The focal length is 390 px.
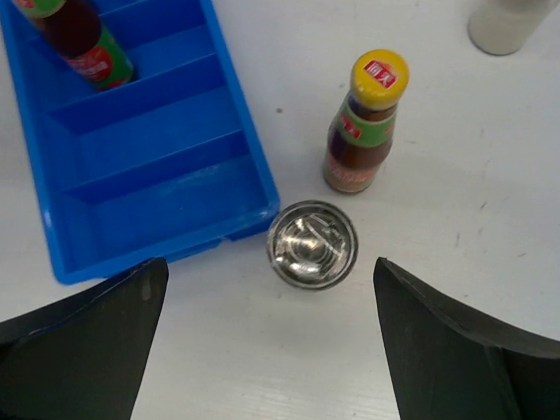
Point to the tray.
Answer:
(166, 241)

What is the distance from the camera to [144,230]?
1.337ft

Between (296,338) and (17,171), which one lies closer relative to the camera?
(296,338)

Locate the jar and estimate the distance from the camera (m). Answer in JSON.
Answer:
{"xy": [312, 244], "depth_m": 0.265}

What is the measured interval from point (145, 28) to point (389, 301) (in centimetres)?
41.9

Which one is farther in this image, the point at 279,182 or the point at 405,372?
the point at 279,182

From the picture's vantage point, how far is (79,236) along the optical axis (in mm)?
362

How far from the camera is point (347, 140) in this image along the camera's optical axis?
0.285 meters

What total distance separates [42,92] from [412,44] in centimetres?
39.0

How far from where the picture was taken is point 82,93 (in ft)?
1.458

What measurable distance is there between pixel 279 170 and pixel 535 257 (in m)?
0.273

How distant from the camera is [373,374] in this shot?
1.202 feet

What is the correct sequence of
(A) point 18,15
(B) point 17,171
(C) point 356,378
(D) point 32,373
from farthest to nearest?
(B) point 17,171
(A) point 18,15
(C) point 356,378
(D) point 32,373

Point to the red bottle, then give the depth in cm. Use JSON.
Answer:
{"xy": [365, 124], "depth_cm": 25.8}

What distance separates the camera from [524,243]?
15.03 inches

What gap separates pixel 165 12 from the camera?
0.417 metres

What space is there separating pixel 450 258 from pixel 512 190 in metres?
0.097

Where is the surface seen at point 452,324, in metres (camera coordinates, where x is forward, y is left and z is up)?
(0.083, -0.038, -0.025)

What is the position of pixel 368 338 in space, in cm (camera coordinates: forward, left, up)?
(37.4, -8.6, -12.6)

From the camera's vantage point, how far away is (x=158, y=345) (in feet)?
1.269
